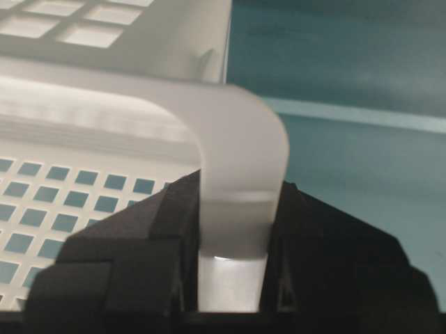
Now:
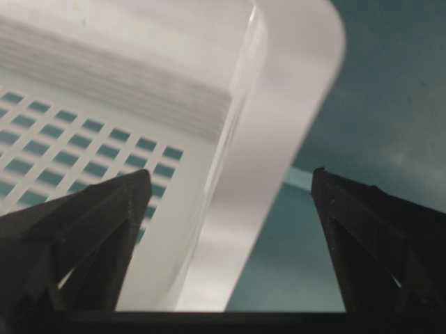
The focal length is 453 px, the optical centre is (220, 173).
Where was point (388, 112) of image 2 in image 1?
[346, 39]
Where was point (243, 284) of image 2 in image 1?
hidden
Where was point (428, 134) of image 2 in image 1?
[378, 50]
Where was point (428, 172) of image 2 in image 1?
[385, 78]
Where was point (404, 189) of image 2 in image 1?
[371, 95]
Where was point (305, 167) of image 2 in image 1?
[298, 94]
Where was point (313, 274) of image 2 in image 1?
[322, 181]
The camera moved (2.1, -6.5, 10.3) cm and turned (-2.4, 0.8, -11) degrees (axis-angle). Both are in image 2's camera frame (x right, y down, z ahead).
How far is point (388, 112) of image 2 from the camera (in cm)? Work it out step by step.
In image 1: (346, 39)
Lens distortion: small
With the camera's turn undone = (346, 39) rotated by (2.4, -0.8, 11) degrees = (366, 45)
Shift in y = 45 − 112 = -67 px
Pixels from centre = 45 − 173 = -128 px
Depth = (focal length × move down − pixels from centre × move ahead) / shift = (453 × (-6.5) − (-128) × 10.3) / (-67) = (-2944.5 − (-1318.4)) / (-67) = -1626.1 / (-67) = 24.3 cm
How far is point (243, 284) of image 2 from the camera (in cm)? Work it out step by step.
In image 1: hidden, so can't triangulate
Depth by eye ≈ 34.2 cm
